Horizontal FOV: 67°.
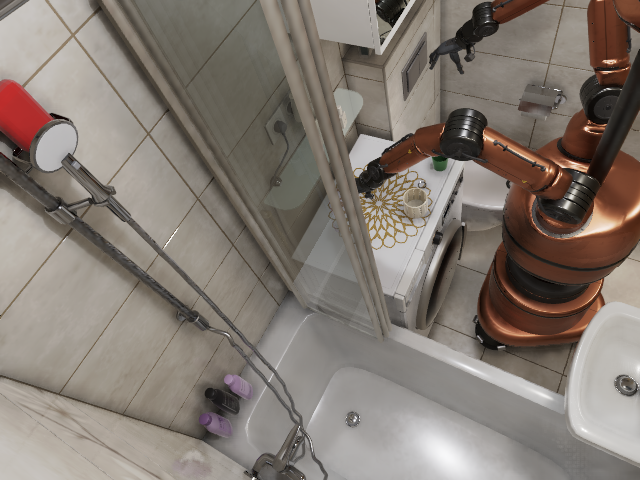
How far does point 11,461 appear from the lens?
21.25 inches

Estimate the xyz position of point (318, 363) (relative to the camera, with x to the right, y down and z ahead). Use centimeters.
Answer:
(-0.6, 51.8, 201.3)

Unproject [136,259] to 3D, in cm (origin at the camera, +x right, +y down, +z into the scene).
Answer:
(-42.9, 4.6, 112.2)

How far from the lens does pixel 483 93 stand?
7.041ft

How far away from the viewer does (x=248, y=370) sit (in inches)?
69.93

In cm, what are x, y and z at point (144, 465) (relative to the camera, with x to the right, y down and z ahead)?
(-31.7, 40.7, 86.7)

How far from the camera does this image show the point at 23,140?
751 millimetres

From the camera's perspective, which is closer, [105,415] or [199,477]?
[199,477]

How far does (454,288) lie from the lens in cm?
239.9

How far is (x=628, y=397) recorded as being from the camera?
137.8cm

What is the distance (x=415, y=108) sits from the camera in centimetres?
202.4

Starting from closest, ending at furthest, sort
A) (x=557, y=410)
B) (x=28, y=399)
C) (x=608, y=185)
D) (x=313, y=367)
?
(x=28, y=399), (x=608, y=185), (x=557, y=410), (x=313, y=367)

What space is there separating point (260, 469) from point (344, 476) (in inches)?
21.40

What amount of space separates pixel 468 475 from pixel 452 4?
180.2 centimetres

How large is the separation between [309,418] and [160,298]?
3.464 ft

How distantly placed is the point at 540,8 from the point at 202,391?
1765 millimetres

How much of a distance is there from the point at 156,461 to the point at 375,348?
1074 mm

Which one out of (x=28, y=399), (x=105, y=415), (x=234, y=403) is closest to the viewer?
(x=28, y=399)

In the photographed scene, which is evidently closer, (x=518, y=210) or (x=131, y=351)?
(x=131, y=351)

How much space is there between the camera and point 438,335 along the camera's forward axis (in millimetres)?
2301

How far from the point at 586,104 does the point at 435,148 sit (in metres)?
0.485

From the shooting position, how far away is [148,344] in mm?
1261

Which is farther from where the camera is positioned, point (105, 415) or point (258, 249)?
point (258, 249)
